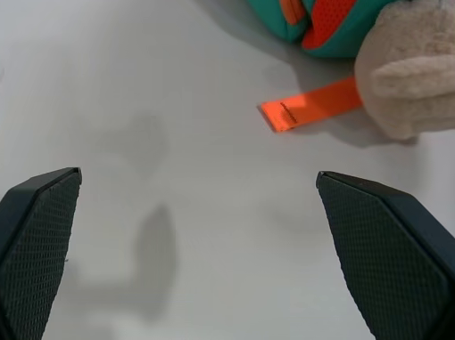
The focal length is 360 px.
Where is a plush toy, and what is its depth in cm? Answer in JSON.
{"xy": [413, 65], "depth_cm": 17.0}
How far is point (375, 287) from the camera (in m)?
0.07
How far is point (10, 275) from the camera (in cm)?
6.2
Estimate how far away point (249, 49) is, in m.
0.26
